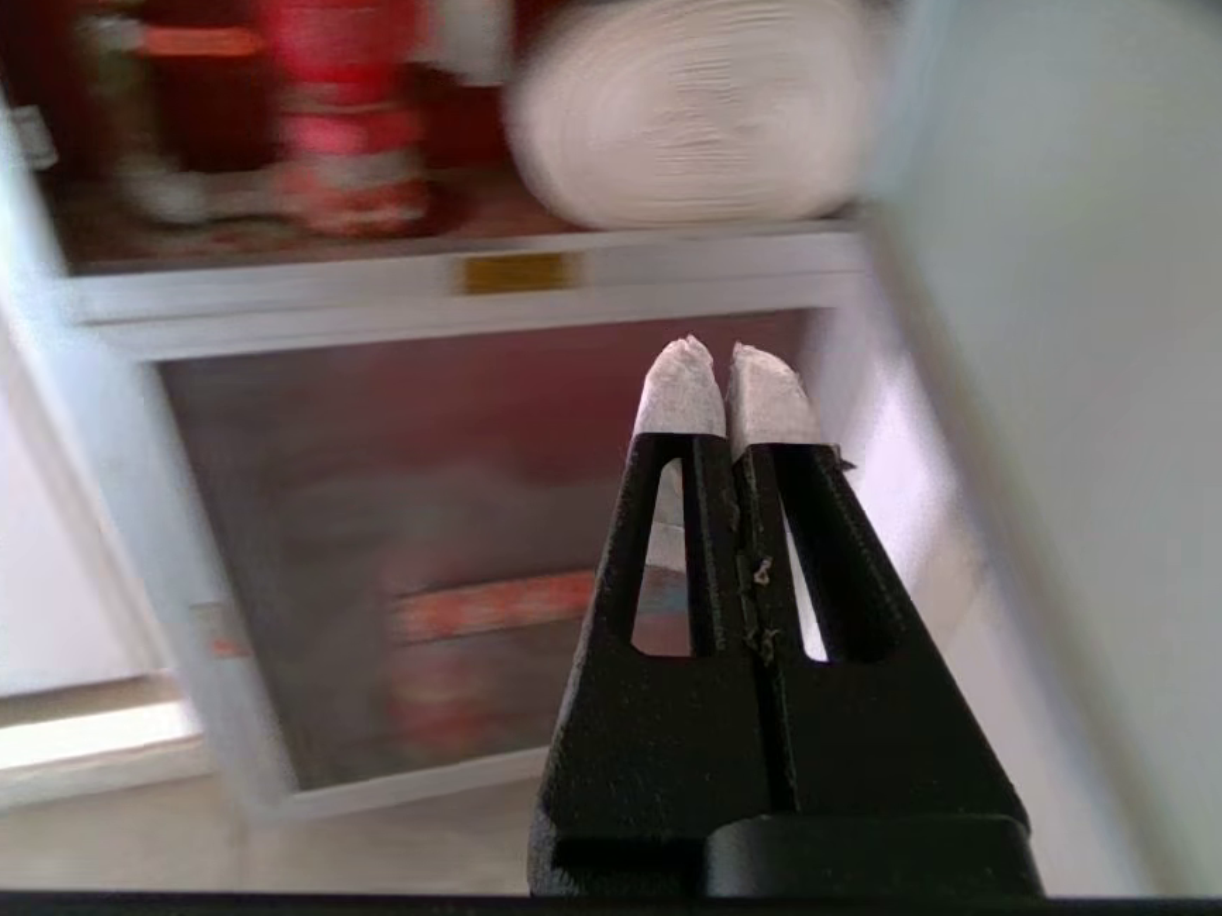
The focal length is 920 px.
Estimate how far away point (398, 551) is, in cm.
86.7
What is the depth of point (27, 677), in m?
1.160
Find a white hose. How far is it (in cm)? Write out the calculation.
Location: (692, 89)
Opposite edges: (507, 112), (869, 92)
Size in pixels = √((869 - 507)² + (112 - 92)²) = 363 px
Real size ≈ 26.9 cm
Distance from the camera = focal length × real size / size in pixels = 920 × 26.9 / 363 = 68.2 cm
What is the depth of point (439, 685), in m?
1.029
